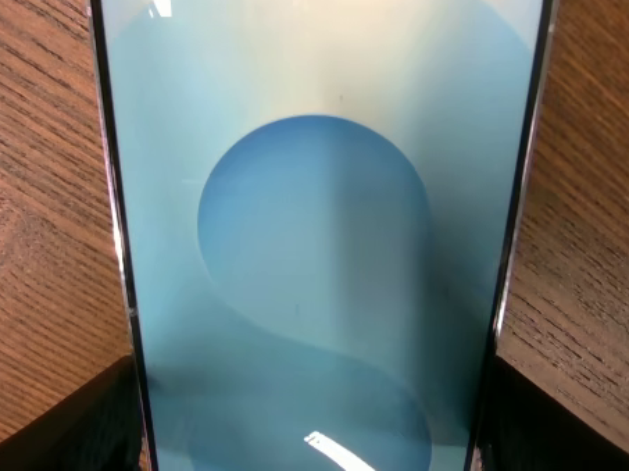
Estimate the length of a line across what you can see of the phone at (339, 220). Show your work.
Physical span ≈ 7.0 cm
Opposite edges: (113, 220), (517, 220)
Span in pixels = 517 − 113 = 404 px
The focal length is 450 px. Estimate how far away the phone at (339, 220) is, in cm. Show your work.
Distance from the camera = focal length × physical span ÷ span in pixels = 450 × 7.0 ÷ 404 = 7.8 cm
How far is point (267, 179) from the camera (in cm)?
7.5
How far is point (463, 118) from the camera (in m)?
0.073
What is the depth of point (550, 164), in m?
0.085
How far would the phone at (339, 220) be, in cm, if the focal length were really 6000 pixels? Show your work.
Distance from the camera = focal length × physical span ÷ span in pixels = 6000 × 7.0 ÷ 404 = 104.0 cm
